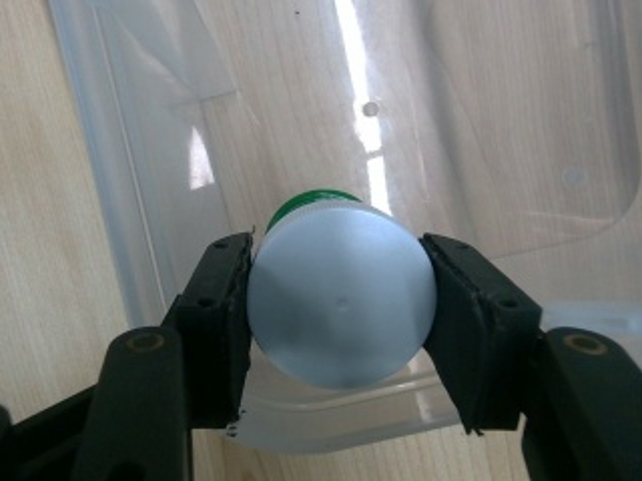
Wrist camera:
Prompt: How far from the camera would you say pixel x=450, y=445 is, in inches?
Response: 7.9 in

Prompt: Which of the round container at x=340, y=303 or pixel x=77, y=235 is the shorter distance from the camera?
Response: the round container at x=340, y=303

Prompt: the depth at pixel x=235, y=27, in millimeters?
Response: 175 mm

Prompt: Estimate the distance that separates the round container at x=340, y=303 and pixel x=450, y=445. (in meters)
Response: 0.148 m

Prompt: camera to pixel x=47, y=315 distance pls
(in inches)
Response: 7.2 in

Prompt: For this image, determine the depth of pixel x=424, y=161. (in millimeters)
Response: 186 mm

